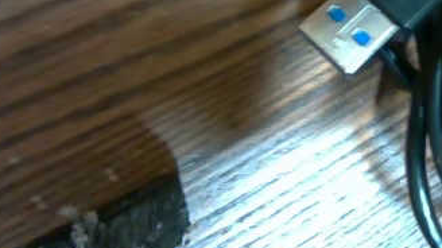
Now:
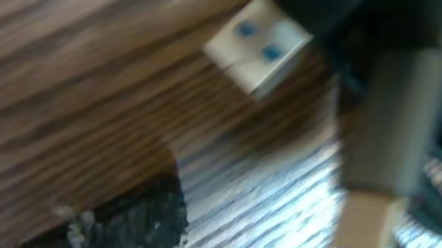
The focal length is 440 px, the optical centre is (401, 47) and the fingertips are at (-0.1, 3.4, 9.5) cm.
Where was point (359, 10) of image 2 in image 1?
[441, 2]
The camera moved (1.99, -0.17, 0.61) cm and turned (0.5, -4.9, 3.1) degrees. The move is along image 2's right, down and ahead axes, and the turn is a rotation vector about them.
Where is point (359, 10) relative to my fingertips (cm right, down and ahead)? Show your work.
Match in image 1: (441, 2)
Lens distortion: small
Corrected for the turn = (441, 2) rotated by (-0.5, 4.9, -3.1) degrees = (477, 2)
Disparity in x = 477 − 359 = 118 px
Pixels from centre = 477 − 401 = 76 px
Depth = (focal length × move right − pixels from centre × move ahead) / disparity = (440 × 1.99 − 76 × 0.61) / 118 = (875.6 − 46.36) / 118 = 829.24 / 118 = 7.0 cm
Right of the camera = (x − centre x) × depth / focal length = (359 − 401) × 7.0 / 440 = -0.7 cm
Down from the camera = (y − centre y) × depth / focal length = (10 − 47) × 7.0 / 440 = -0.6 cm
Offset = (right, down, depth) − fingertips = (-0.7, -0.6, 7.0) − (-0.1, 3.4, 9.5) = (-0.6, -4.0, -2.5) cm
Would the fingertips close on that exact spot? no
